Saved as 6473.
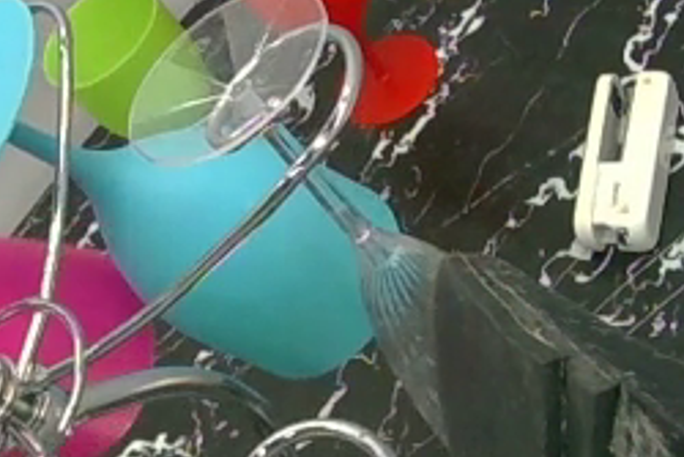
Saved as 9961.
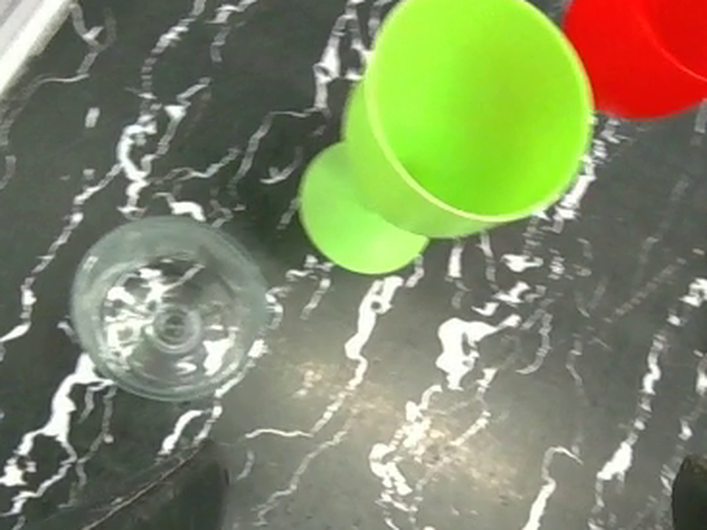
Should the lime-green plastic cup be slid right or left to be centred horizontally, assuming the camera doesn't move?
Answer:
left
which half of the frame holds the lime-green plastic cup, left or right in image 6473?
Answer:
left
